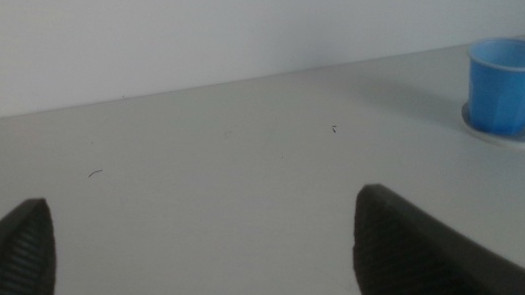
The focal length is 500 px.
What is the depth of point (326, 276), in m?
0.377
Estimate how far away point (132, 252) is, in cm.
42.0
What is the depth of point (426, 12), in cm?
65.6
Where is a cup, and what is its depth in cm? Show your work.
Location: (503, 84)
Edges: (503, 38), (503, 136)
Apparent span = 136 - 38 = 98 px
True span ≈ 9.9 cm
Depth = focal length · true span / apparent span = 500 · 9.9 / 98 = 50.5 cm
